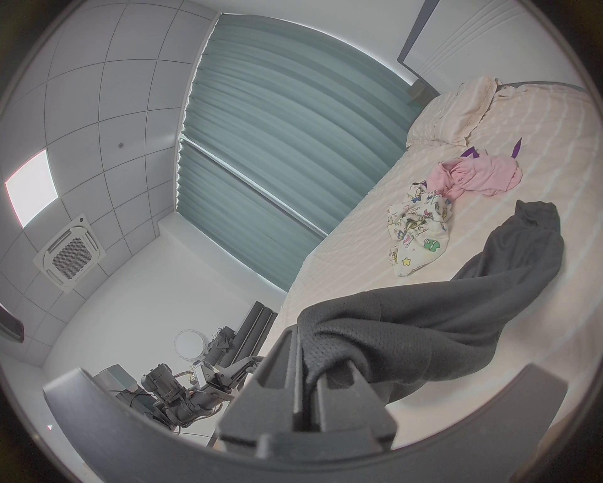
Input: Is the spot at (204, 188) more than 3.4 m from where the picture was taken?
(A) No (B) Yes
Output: (A)
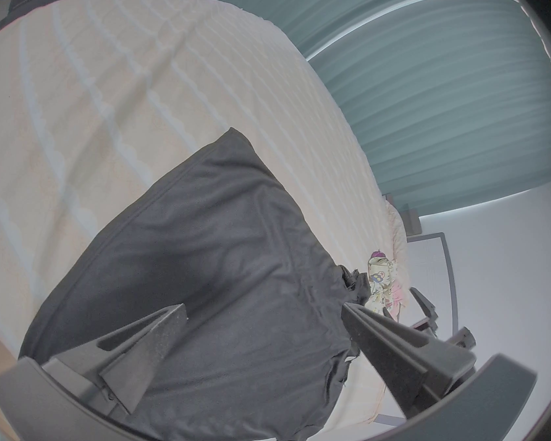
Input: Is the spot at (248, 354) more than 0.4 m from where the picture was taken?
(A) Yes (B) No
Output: (B)
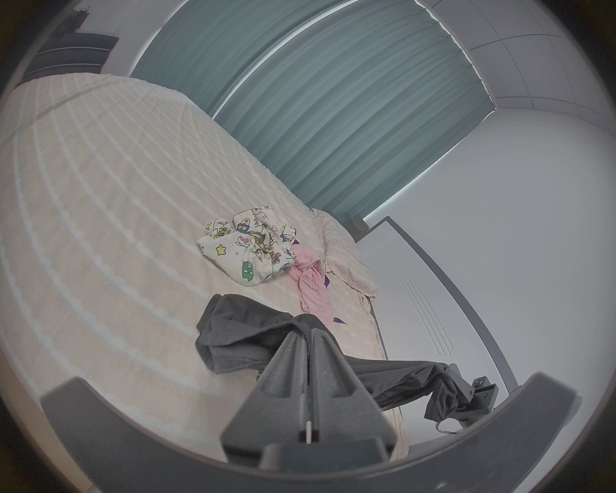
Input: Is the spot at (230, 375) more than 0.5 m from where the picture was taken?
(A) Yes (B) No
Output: (B)
